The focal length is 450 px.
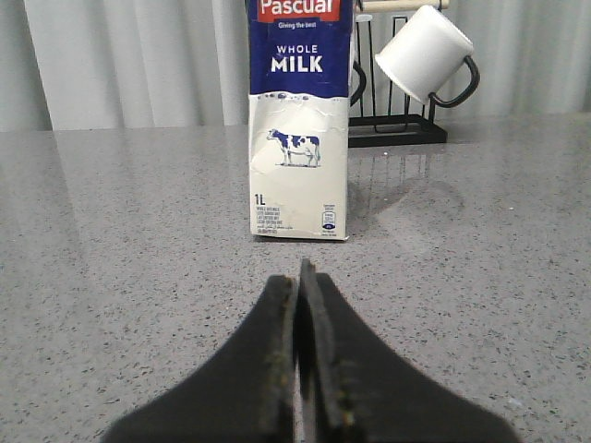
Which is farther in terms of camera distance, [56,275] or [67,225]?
[67,225]

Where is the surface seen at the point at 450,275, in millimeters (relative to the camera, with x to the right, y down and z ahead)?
(102, 49, 300)

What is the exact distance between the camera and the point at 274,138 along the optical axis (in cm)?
32.5

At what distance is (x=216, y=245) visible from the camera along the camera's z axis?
1.168 ft

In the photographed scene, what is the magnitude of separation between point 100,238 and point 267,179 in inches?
6.10

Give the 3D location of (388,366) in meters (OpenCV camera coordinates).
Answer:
(0.015, 0.027, 0.073)

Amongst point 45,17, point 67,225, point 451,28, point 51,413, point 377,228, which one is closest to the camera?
point 51,413

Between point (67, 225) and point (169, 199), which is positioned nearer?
point (67, 225)

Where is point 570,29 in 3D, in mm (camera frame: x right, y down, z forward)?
(452, -282, 752)

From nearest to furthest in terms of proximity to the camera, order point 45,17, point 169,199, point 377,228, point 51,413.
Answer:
point 51,413, point 377,228, point 169,199, point 45,17

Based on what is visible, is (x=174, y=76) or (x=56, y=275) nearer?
(x=56, y=275)

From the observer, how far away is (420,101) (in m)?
0.575

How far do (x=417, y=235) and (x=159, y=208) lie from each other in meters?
0.242

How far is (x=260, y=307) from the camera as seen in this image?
100 mm

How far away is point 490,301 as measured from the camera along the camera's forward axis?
271 millimetres

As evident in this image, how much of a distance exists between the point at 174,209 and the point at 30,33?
0.542 meters

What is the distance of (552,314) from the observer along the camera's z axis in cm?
25.7

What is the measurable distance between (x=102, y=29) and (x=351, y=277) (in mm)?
665

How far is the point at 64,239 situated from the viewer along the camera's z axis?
0.379m

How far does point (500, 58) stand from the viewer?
2.499ft

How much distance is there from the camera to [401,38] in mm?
558

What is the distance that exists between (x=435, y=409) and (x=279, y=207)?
28.3 cm

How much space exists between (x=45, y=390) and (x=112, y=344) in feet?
0.125
